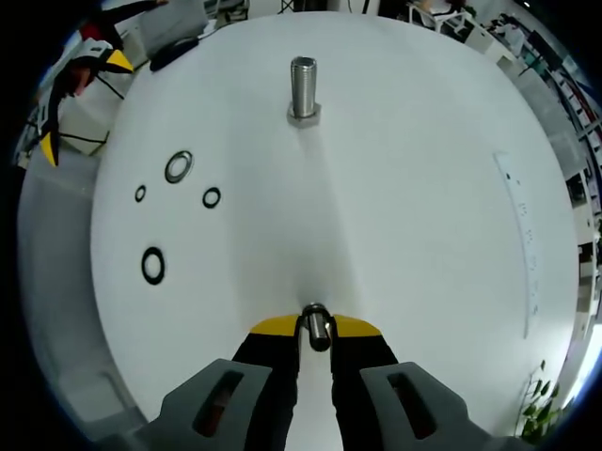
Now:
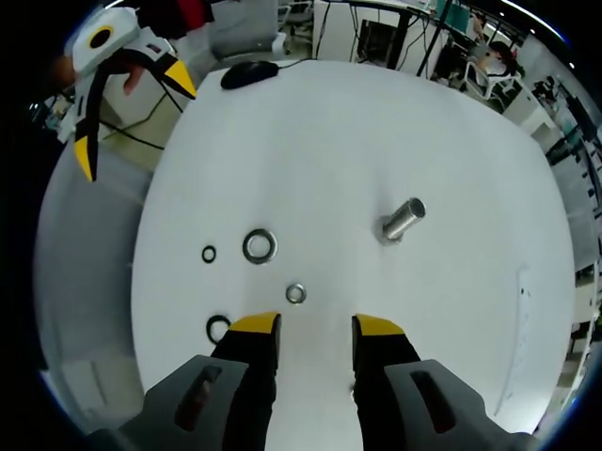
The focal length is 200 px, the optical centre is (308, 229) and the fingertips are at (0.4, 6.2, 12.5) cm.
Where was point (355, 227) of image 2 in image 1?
[267, 122]
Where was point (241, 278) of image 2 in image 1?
[164, 202]
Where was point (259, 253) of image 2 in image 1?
[178, 171]
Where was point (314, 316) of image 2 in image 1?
[240, 221]
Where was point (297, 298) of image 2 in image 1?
[214, 200]
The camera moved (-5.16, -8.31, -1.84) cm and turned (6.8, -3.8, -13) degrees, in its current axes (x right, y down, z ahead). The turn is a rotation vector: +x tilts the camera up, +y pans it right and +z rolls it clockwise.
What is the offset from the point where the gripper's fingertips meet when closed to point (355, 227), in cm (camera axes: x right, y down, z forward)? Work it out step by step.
Same point in image 1: (267, 122)
Lens distortion: too large to triangulate
Depth by eye: about 19.7 cm
Right of the camera = (x - centre x) * depth / focal length = (355 - 308) * 19.7 / 200 = 4.6 cm
Down from the camera = (y - centre y) * depth / focal length = (227 - 229) * 19.7 / 200 = -0.2 cm
From the fingertips = (right, down, depth) - fingertips = (4.6, -0.2, 19.7) - (0.4, 6.2, 12.5) = (4.2, -6.4, 7.2) cm
Would the fingertips close on that exact spot? no
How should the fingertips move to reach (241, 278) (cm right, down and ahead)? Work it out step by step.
Same point in image 1: (164, 202)
Lens distortion: too large to triangulate
Depth by eye: about 18.1 cm
Right of the camera: about -6.5 cm
Down from the camera: about 4.7 cm
From the fingertips = (right, down, depth) - fingertips = (-6.5, 4.7, 18.1) - (0.4, 6.2, 12.5) = (-6.9, -1.5, 5.6) cm
Would the fingertips close on that exact spot? no
